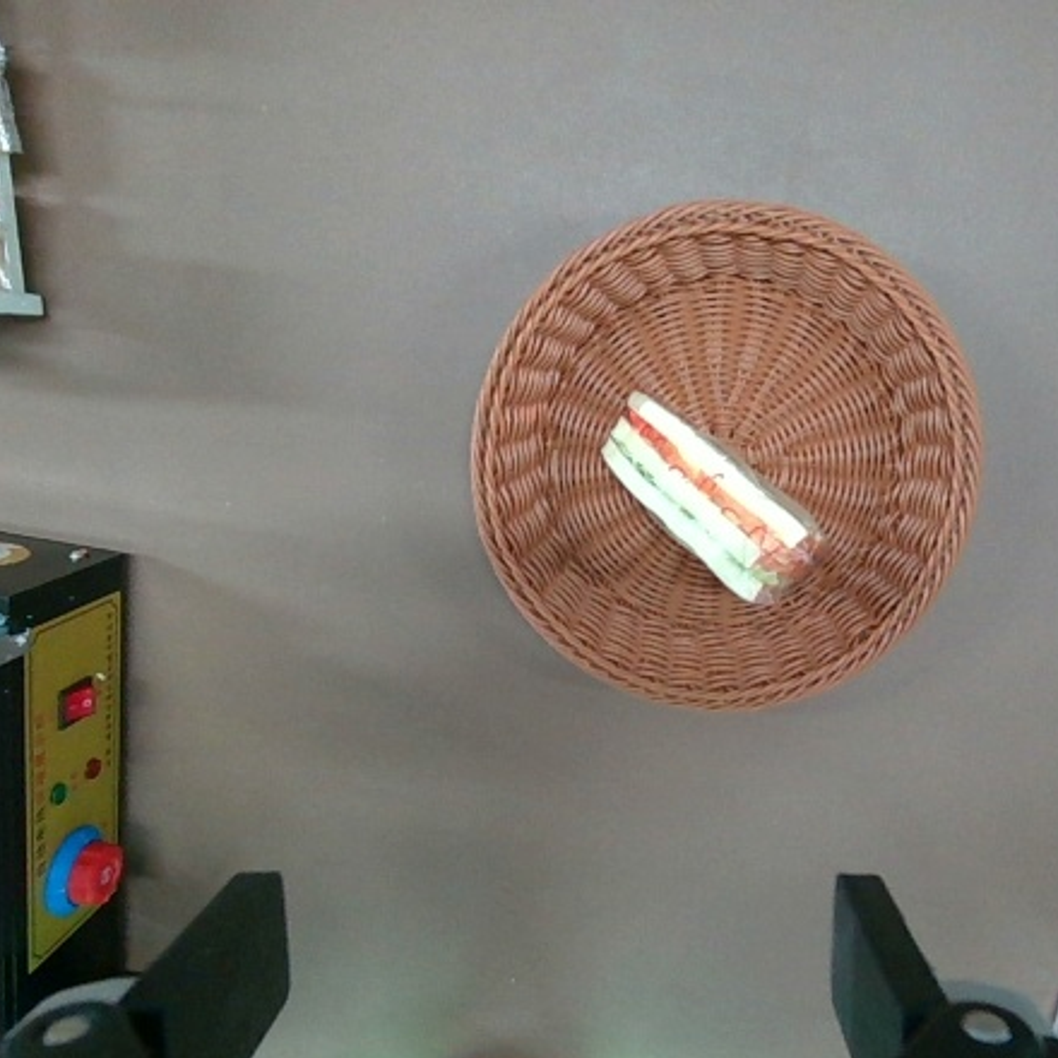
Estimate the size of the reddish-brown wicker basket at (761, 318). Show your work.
Physical size ≈ 29.0 cm
Opposite edges: (472, 455), (979, 455)
Size in the image = 979 - 472 = 507 px
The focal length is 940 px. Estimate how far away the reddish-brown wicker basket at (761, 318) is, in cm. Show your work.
Distance = focal length · physical size / size in the image = 940 · 29.0 / 507 = 53.8 cm
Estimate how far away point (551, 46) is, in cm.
53.5
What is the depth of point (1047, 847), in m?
0.646
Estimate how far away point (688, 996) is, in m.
0.689
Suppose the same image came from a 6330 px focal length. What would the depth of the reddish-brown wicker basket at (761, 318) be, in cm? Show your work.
Distance = focal length · physical size / size in the image = 6330 · 29.0 / 507 = 362.1 cm
